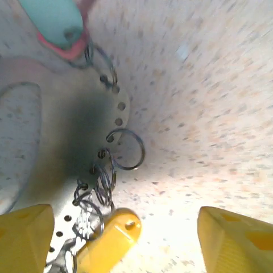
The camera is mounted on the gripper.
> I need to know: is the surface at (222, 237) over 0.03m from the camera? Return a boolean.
True
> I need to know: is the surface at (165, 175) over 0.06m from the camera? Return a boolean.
True
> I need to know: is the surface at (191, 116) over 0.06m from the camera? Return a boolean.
True
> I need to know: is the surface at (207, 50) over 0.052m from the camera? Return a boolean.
True
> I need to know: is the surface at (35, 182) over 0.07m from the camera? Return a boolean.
True
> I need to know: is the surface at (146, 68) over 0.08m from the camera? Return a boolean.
True
